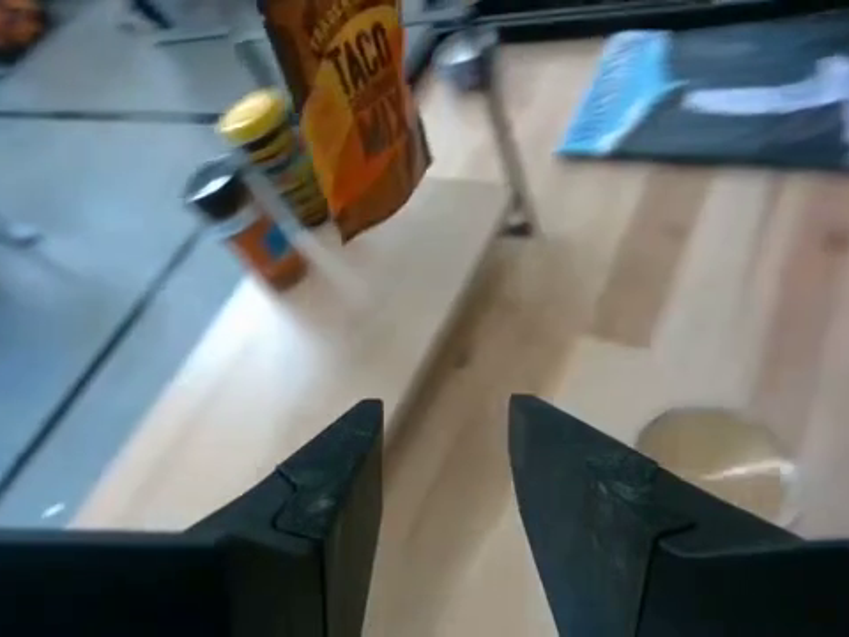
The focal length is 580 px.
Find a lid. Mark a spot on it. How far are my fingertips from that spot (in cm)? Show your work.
Where the fingertips would meet: pixel (441, 423), depth ≈ 11.0 cm
Lid: pixel (216, 195), depth ≈ 38.2 cm
Forward = object depth − fingertip depth = 38.2 − 11.0 = 27.2 cm
Right of the fingertips ≈ -12.5 cm
Down from the fingertips ≈ -10.4 cm
Distance = √(forward² + right² + down²) = √(27.2² + (-12.5)² + (-10.4)²) = 31.7 cm
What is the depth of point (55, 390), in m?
1.994
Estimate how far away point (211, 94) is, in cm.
290.8
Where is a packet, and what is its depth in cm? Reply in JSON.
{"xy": [335, 36], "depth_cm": 23.1}
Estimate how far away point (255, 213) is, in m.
0.407
